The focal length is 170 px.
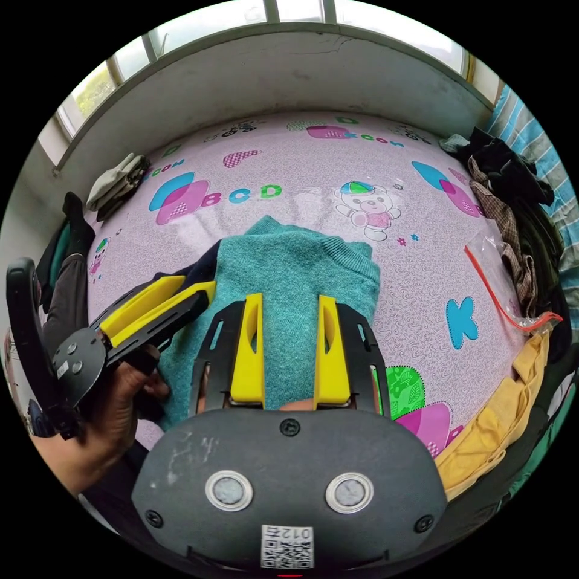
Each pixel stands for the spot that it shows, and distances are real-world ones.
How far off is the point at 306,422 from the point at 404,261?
0.275 m

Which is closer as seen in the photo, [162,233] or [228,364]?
[228,364]

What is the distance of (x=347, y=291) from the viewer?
181 millimetres

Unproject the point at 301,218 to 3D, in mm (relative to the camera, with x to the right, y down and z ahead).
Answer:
(21, -121, 273)

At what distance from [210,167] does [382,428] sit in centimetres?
56.4

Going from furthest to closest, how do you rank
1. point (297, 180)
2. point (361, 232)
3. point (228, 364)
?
point (297, 180)
point (361, 232)
point (228, 364)

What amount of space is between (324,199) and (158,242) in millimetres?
353

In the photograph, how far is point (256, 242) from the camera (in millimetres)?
196

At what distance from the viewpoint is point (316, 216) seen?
27.3 centimetres

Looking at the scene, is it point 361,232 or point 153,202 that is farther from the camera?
point 153,202

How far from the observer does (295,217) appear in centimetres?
27.5

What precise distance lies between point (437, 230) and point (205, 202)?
488mm

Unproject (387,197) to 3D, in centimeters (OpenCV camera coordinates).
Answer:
(19.8, -18.7, 28.2)

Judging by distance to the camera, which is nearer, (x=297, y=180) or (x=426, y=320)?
(x=426, y=320)

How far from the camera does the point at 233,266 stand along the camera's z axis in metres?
0.184

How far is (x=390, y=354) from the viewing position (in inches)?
7.42

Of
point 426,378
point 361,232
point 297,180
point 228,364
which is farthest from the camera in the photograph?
point 297,180

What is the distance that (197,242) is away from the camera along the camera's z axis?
0.907 ft

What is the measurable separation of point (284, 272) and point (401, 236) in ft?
0.729

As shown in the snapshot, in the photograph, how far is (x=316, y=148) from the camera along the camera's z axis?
358 millimetres

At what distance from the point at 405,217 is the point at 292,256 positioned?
0.252 metres

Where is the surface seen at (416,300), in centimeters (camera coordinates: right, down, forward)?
(19.0, 1.5, 21.0)

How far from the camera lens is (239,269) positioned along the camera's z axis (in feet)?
0.606
